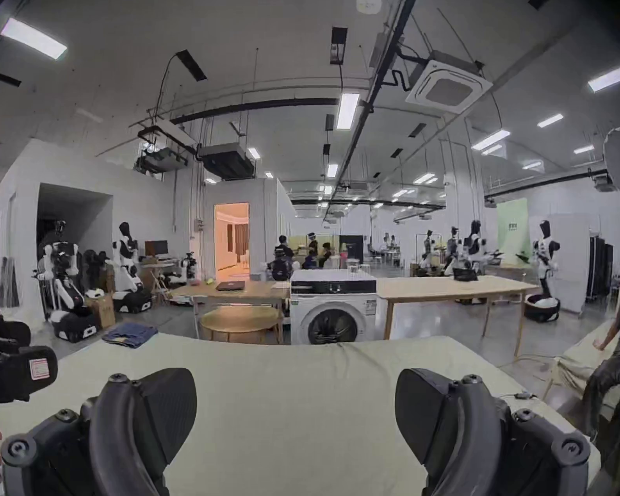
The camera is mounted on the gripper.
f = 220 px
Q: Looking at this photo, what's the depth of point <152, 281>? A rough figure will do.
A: approx. 3.9 m
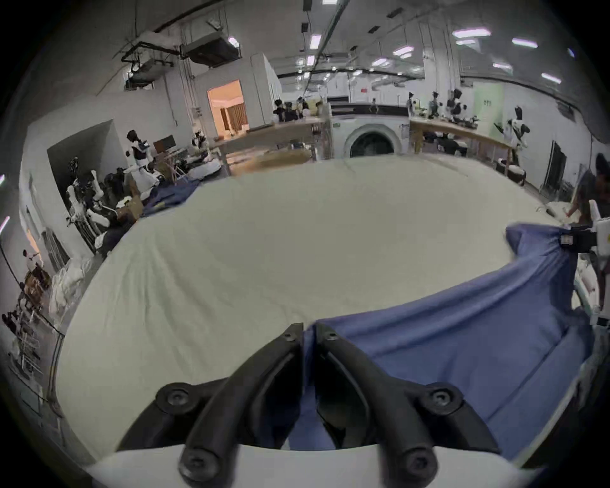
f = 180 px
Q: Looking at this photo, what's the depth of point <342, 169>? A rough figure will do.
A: approx. 0.7 m
